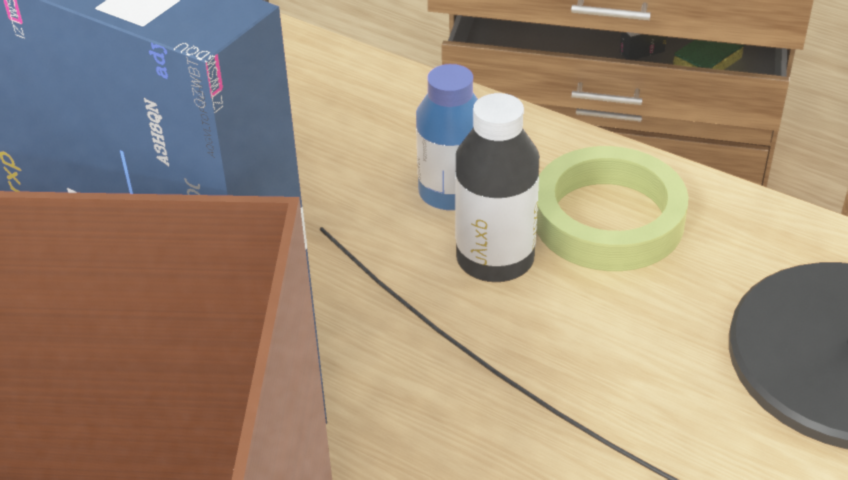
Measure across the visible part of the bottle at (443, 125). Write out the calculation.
True size ≈ 10.2 cm
Endpoints: (432, 206), (452, 64)
Size in the image = √((452 − 432)² + (206 − 64)²) = 143 px
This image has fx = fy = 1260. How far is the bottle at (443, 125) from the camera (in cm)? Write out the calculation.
Distance from the camera = focal length × true size ÷ size in the image = 1260 × 10.2 ÷ 143 = 89.9 cm
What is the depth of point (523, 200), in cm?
78.4
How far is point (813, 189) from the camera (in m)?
2.293
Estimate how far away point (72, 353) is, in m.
0.626
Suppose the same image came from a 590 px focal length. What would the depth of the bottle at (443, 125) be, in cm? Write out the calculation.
Distance from the camera = focal length × true size ÷ size in the image = 590 × 10.2 ÷ 143 = 42.1 cm
